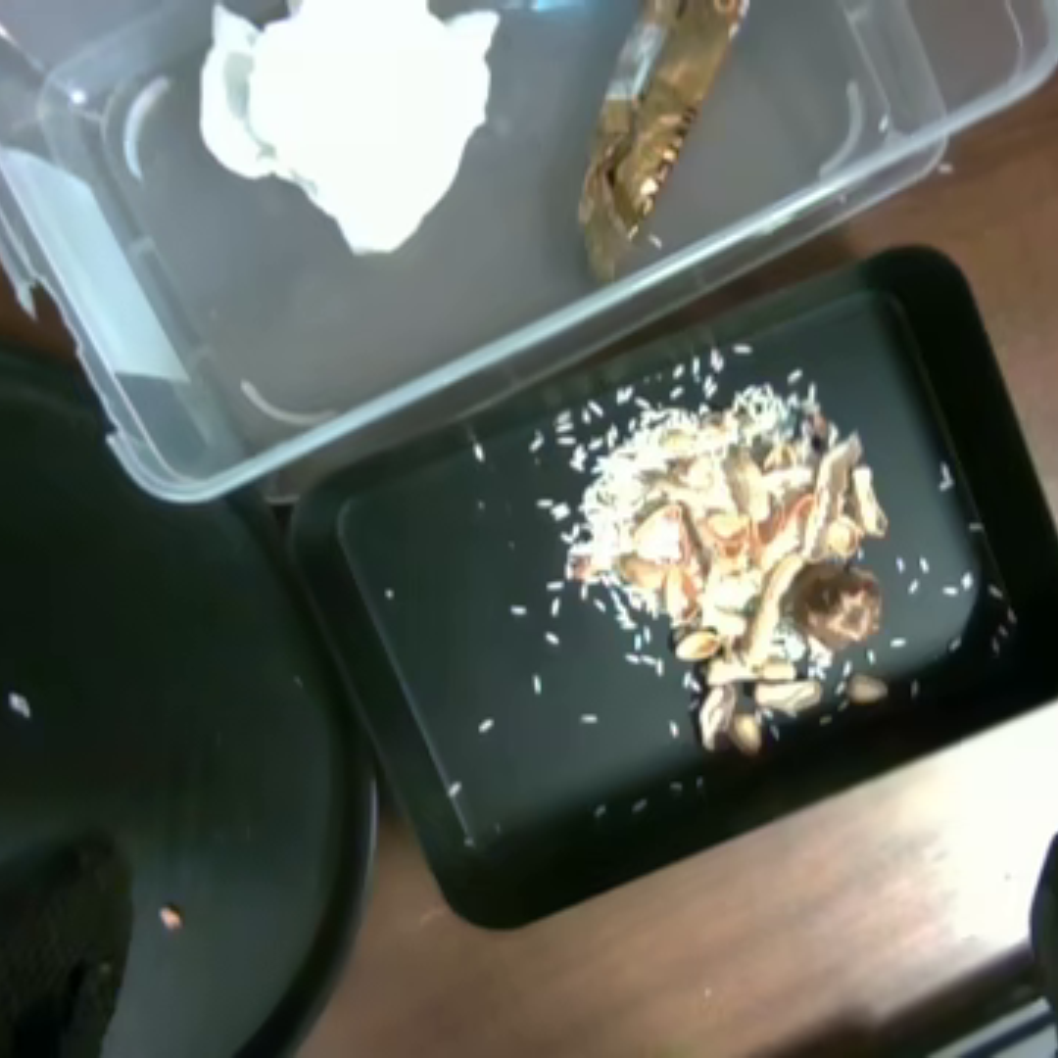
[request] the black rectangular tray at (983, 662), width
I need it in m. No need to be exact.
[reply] Looks like 0.19 m.
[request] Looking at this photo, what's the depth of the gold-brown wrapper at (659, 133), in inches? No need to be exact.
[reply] Estimated at 14 in.
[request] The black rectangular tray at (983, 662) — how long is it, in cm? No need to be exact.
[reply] Roughly 28 cm.
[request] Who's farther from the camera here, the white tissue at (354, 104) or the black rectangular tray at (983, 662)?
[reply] The more distant is the black rectangular tray.
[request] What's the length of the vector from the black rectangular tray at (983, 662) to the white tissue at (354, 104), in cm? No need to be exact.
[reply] Approximately 33 cm.
